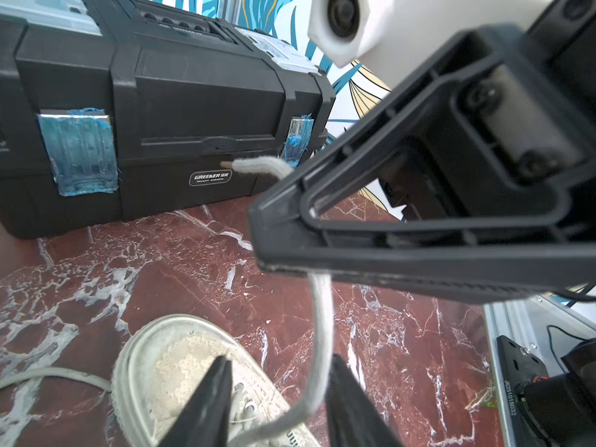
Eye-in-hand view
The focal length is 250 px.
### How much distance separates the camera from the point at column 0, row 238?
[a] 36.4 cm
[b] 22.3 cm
[b]

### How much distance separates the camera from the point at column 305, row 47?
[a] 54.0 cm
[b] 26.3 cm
[a]

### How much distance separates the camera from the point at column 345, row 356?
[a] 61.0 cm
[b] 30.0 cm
[b]

